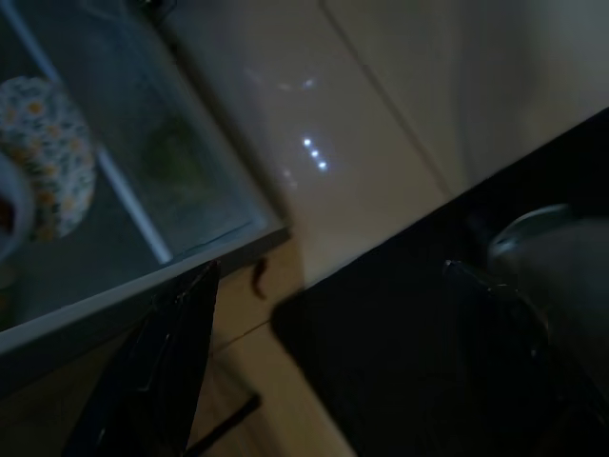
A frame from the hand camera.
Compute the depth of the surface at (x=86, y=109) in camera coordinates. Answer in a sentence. The camera is separated from the surface at (x=86, y=109) by 0.421 m.
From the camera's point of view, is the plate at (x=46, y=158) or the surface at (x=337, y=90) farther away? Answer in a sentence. When the surface at (x=337, y=90) and the plate at (x=46, y=158) are compared by camera distance, the farther is the surface at (x=337, y=90).
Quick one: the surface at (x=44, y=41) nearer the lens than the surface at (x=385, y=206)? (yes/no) Yes.
